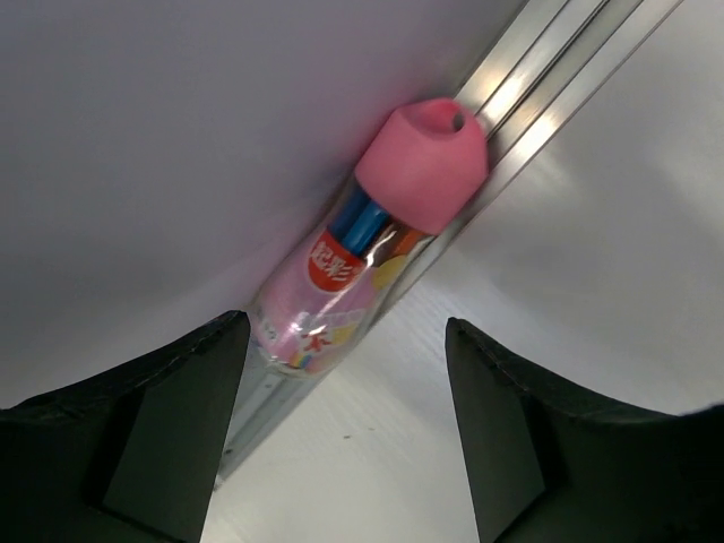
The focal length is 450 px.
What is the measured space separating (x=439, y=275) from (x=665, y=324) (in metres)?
0.080

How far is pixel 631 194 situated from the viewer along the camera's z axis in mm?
144

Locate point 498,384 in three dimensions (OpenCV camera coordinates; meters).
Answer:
(0.028, 0.022, 0.090)

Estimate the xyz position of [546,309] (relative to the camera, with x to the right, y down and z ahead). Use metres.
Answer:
(0.069, 0.013, 0.165)

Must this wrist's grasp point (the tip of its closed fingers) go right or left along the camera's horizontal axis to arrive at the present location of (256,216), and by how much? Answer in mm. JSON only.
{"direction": "left", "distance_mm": 30}

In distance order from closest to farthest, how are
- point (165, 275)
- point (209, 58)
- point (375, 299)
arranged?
point (209, 58)
point (165, 275)
point (375, 299)

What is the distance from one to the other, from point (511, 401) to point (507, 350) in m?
0.029

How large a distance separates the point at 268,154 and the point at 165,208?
0.033 metres

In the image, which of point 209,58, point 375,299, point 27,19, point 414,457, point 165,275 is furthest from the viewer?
point 414,457

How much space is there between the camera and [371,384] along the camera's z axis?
0.210 metres

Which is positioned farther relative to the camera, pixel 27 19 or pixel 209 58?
pixel 209 58

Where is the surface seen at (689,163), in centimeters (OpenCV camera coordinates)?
(10.1, -3.5, 13.5)

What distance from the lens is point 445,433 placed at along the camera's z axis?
0.652 feet

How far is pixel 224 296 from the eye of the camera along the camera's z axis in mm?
184

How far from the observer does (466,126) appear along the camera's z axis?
0.150 m

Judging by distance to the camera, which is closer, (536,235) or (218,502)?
(536,235)

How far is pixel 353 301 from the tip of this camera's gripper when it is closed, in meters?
0.031

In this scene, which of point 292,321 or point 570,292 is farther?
point 292,321

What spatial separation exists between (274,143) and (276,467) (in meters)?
0.197

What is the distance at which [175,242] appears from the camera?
134 millimetres

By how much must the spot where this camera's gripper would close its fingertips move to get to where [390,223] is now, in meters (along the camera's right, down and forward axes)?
(0.017, -0.036, 0.016)

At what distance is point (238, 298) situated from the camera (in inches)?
7.67

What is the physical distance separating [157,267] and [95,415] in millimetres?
77

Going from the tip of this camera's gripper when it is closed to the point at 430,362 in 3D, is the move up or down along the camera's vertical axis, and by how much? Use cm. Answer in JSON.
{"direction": "down", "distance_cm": 2.1}

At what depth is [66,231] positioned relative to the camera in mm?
102

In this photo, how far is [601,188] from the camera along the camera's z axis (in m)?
0.148

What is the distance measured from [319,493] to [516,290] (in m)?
0.160
